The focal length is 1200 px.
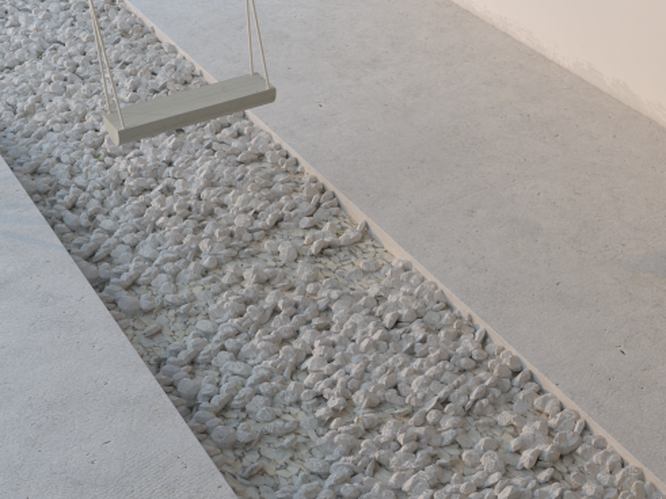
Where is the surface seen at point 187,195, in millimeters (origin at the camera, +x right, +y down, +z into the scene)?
(-450, -161, 3864)

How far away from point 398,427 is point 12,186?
1609 mm

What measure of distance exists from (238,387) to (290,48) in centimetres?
203

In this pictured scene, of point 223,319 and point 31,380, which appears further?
point 223,319

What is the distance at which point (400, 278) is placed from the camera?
3.37 metres

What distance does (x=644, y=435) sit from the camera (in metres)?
2.68

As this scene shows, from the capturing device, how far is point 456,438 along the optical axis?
9.11ft

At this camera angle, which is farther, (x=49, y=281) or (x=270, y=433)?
(x=49, y=281)

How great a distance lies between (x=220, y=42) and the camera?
15.7 ft

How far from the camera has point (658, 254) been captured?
3312 mm

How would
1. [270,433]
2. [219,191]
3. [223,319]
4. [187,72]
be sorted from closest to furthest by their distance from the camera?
[270,433] → [223,319] → [219,191] → [187,72]

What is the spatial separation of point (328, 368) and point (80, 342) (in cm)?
63

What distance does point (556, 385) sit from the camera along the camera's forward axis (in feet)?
9.38

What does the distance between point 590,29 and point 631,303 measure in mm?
1365

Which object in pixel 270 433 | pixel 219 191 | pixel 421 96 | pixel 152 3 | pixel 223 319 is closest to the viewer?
pixel 270 433

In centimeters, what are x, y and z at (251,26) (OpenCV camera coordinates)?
(-31, -86, 489)

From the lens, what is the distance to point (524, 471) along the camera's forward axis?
2.69 meters

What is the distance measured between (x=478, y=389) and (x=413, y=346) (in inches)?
10.7

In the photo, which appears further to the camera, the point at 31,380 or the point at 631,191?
the point at 631,191

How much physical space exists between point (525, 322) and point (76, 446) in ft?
3.83

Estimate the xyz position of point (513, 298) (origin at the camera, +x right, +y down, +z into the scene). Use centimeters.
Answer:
(48, 13, 318)

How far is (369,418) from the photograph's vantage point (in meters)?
2.85

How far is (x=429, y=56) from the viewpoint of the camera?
14.9ft
